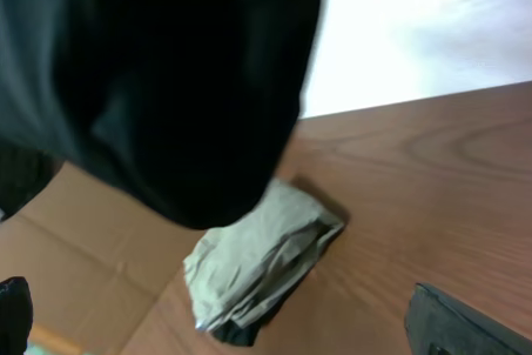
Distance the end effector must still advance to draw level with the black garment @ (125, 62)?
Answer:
1.1 inches forward.
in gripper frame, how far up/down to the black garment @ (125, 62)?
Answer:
2.2 inches up.
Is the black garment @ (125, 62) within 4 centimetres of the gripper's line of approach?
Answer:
no
